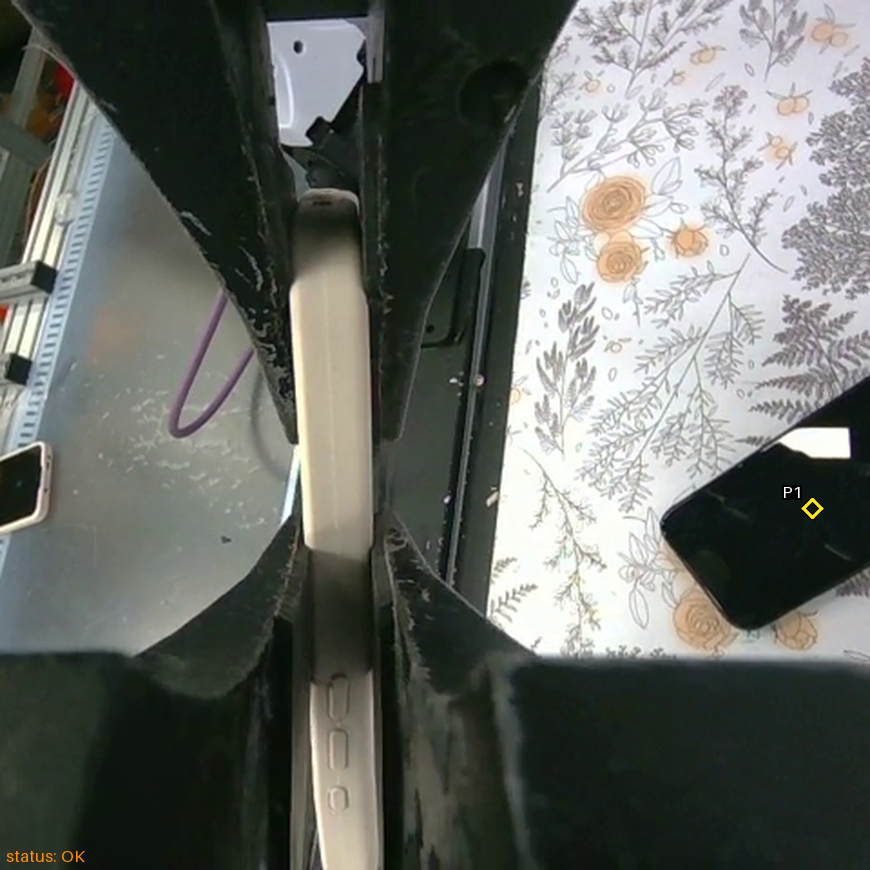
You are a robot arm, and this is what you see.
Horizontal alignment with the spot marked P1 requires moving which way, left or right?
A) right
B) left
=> A)
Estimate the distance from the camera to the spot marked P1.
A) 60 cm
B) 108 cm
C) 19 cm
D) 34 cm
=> D)
